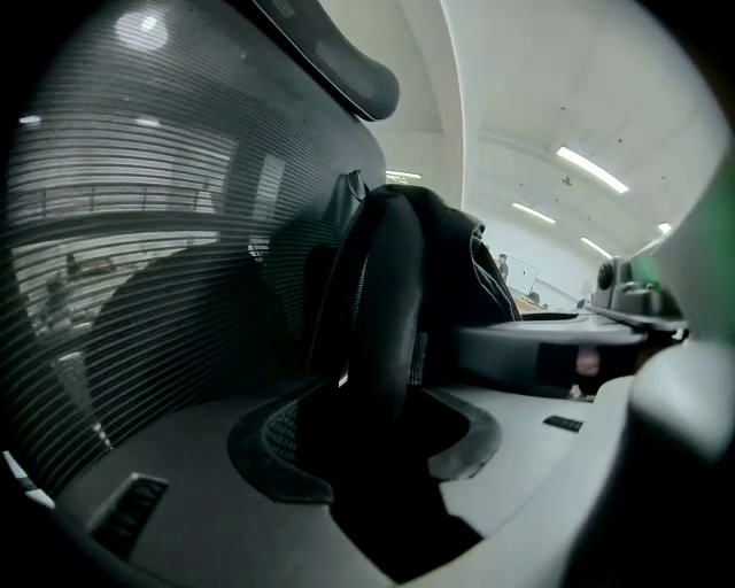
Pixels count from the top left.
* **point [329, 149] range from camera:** 17 centimeters
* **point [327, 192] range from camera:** 18 centimeters
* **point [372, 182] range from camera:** 29 centimeters
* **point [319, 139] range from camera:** 16 centimeters
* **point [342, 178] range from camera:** 21 centimeters
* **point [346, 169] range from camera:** 21 centimeters
